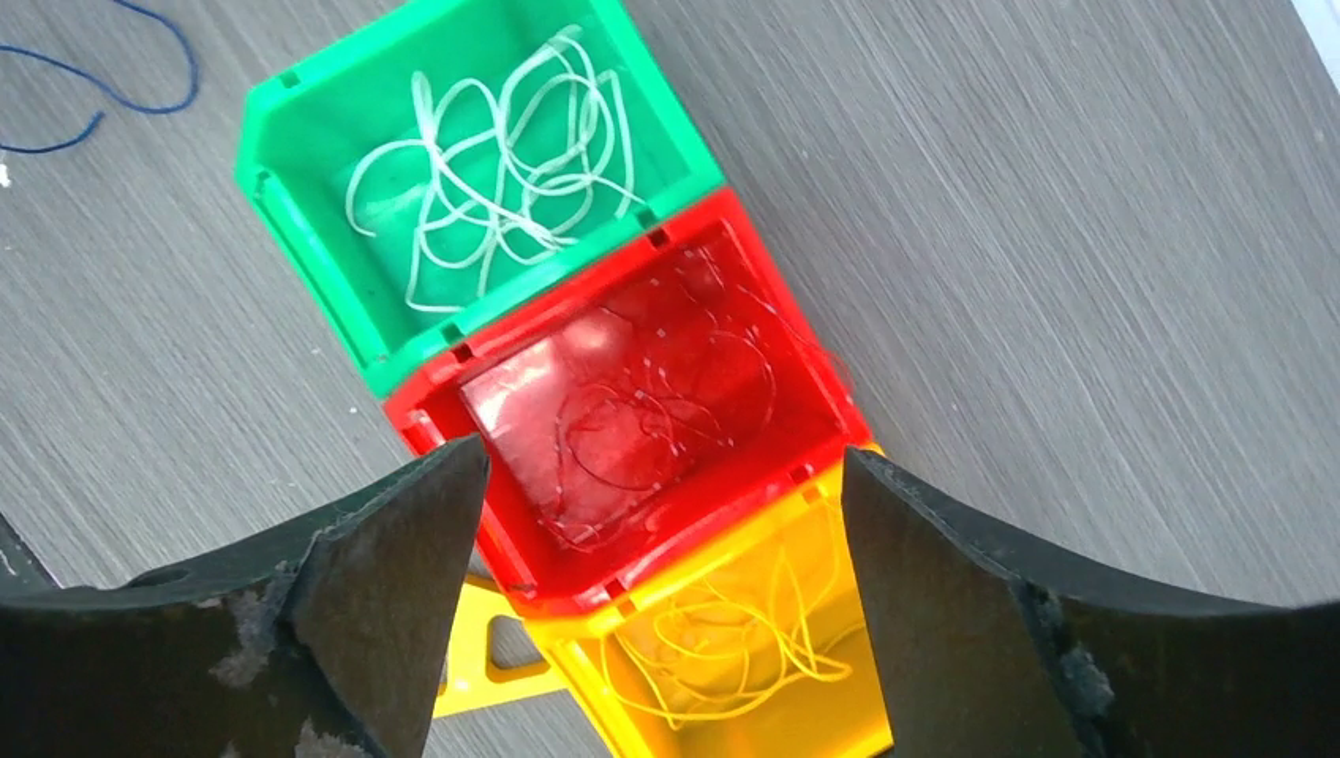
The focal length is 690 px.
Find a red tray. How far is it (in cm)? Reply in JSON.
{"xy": [648, 390], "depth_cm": 35.1}
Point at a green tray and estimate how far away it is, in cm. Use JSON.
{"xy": [332, 109], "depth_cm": 28.2}
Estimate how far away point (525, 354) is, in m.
0.34
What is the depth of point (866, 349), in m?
0.36
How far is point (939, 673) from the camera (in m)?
0.10
